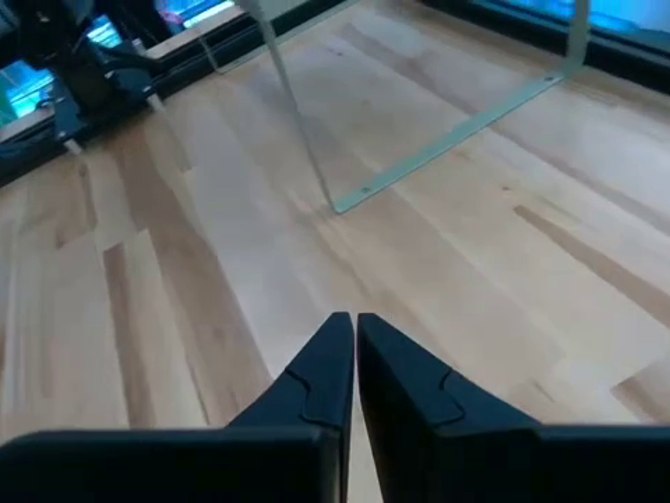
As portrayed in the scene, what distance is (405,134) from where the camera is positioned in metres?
0.36

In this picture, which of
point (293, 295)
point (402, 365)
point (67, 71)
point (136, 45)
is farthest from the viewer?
point (136, 45)

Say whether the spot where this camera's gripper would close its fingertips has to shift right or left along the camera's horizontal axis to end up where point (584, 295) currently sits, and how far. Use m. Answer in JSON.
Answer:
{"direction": "right", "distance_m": 0.123}

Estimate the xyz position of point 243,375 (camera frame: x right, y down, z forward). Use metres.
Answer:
(-0.053, 0.072, 0.261)

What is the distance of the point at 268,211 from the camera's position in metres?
0.35

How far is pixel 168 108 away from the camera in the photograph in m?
0.51

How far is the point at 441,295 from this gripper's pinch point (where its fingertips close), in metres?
0.16

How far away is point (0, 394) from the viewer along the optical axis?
30.1 cm

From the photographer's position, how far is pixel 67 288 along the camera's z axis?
1.162 ft

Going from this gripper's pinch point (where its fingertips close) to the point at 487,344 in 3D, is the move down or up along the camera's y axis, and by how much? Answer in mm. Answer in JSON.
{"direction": "down", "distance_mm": 29}

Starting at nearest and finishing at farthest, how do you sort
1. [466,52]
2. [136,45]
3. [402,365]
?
[402,365], [466,52], [136,45]

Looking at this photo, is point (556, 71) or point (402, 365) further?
point (556, 71)

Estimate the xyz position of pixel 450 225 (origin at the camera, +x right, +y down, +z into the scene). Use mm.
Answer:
(73, -16, 291)

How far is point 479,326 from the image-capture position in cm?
24.3

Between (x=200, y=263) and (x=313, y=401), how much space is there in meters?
0.28

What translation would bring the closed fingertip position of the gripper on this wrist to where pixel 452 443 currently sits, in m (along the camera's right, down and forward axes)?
(0.007, 0.003, -0.058)

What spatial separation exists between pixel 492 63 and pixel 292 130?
0.18m

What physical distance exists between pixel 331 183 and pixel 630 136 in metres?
0.20

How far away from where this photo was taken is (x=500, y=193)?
0.976 feet

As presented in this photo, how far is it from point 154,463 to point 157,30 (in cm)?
100.1

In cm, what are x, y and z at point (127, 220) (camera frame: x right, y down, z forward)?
(-18.4, -2.8, 39.3)

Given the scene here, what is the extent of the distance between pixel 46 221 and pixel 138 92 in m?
0.18

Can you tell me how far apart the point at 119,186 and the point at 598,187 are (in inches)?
15.79

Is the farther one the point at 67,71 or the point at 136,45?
the point at 136,45

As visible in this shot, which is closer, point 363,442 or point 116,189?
point 363,442

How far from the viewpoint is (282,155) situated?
389mm

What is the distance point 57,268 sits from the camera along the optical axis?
1.227ft
